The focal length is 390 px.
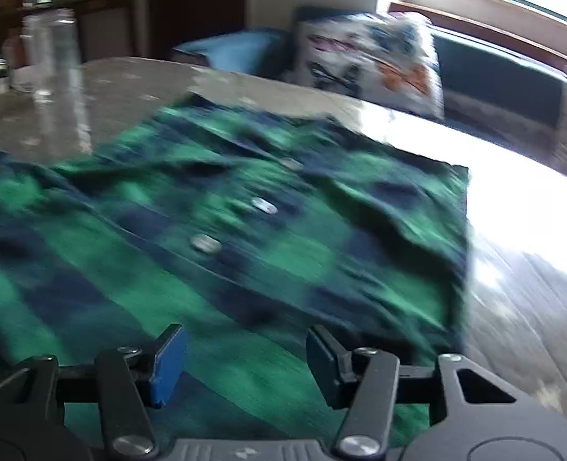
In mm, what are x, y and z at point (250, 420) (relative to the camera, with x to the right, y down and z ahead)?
(-13, 82, 153)

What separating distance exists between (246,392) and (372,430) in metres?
0.115

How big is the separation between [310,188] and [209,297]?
0.153m

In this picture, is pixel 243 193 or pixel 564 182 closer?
pixel 243 193

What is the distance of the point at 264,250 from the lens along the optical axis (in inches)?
10.30

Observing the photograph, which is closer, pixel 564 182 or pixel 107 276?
pixel 107 276

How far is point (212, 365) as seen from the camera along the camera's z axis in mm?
178

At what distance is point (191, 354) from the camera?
0.182m

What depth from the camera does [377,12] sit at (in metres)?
1.750

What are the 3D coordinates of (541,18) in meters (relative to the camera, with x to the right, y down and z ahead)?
(1.606, -1.278, 1.694)

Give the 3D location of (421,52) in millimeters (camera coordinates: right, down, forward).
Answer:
(597, -748, 1443)

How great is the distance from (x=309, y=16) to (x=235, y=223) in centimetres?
188.7

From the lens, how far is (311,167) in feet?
1.162

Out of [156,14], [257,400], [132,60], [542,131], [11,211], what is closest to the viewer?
[257,400]

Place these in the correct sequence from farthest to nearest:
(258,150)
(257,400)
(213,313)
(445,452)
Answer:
(258,150) → (213,313) → (257,400) → (445,452)

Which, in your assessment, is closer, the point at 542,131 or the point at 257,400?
the point at 257,400

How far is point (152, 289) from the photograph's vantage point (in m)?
0.212

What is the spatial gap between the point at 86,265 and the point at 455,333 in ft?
0.733

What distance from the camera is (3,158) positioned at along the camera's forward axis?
30.6cm

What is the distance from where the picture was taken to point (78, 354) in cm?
15.7

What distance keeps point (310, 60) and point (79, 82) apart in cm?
117.1

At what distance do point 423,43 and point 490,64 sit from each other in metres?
0.330

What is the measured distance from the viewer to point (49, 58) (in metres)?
0.463
